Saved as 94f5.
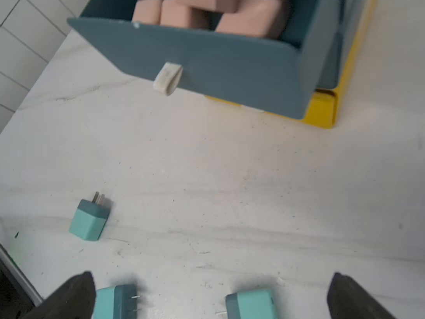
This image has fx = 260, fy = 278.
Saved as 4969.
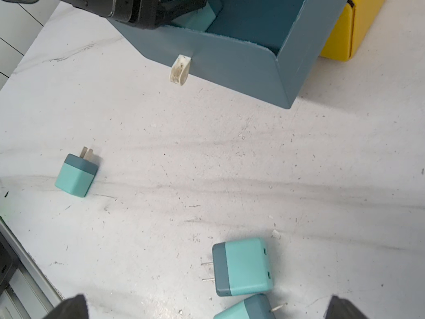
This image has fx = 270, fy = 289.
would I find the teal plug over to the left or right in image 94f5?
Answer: Left
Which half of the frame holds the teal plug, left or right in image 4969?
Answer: Left
